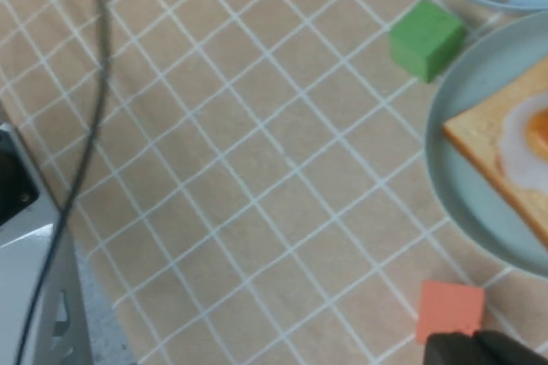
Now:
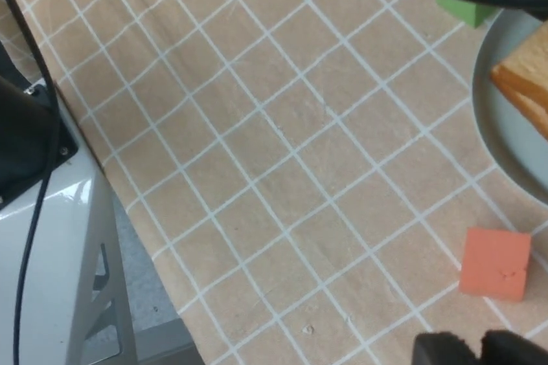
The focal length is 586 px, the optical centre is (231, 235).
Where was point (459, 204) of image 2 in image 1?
[415, 255]
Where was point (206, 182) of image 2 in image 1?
[168, 230]
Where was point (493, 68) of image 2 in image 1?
[445, 123]
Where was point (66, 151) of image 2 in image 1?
[26, 198]
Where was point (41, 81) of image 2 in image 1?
[3, 127]
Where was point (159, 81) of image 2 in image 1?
[121, 128]
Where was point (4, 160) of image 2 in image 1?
out of view
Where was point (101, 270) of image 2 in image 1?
[62, 316]
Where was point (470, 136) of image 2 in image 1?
[424, 189]
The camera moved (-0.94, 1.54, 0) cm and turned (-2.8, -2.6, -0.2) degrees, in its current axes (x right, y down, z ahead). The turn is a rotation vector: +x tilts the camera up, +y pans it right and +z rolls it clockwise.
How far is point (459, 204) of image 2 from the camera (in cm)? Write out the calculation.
In image 1: (415, 255)
Lens distortion: small
With the camera's turn undone = (415, 255) rotated by (2.8, 2.6, 0.2) degrees = (445, 227)
Disparity in y = 227 − 204 = 23 px
Pixels from centre = 227 − 235 = -8 px
Depth = (focal length × move down − pixels from centre × move ahead) / disparity = (586 × 1.54 − (-8) × 0) / 23 = (902.44 − 0) / 23 = 902.44 / 23 = 39.2 cm
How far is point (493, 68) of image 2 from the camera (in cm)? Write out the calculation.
In image 1: (445, 123)
Lens distortion: small
With the camera's turn undone = (445, 123) rotated by (2.8, 2.6, 0.2) degrees = (479, 92)
Disparity in y = 92 − 68 = 24 px
Pixels from centre = 92 − 235 = -143 px
Depth = (focal length × move down − pixels from centre × move ahead) / disparity = (586 × 1.54 − (-143) × 0) / 24 = (902.44 − 0) / 24 = 902.44 / 24 = 37.6 cm
